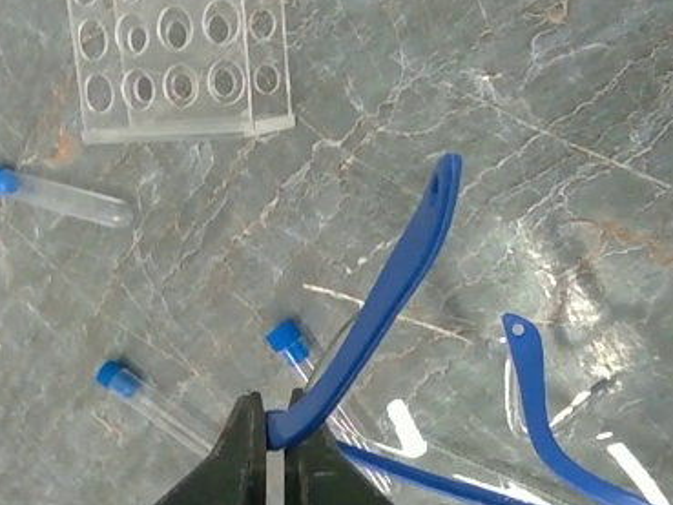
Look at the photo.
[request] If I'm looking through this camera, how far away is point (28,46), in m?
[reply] Approximately 0.319 m.
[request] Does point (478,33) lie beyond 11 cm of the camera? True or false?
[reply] True.
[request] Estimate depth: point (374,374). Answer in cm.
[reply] Maybe 28.4 cm.
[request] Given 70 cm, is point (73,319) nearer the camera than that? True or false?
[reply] True.
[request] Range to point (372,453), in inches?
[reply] It's 11.5 in away.
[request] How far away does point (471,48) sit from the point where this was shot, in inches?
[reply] 9.5 in or so.
